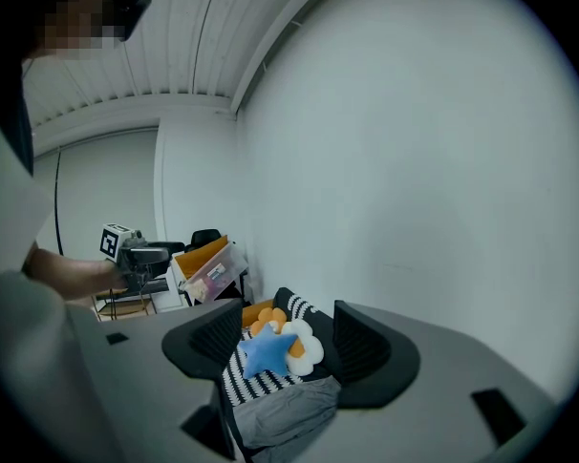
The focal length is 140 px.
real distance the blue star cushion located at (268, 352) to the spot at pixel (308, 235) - 70.9 centimetres
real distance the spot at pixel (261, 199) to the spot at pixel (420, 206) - 126.0 centimetres
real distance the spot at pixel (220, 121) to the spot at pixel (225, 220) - 133.4 centimetres
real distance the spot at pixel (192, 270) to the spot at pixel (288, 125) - 143.5 centimetres
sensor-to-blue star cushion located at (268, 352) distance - 64.4 centimetres
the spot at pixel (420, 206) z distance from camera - 35.8 centimetres
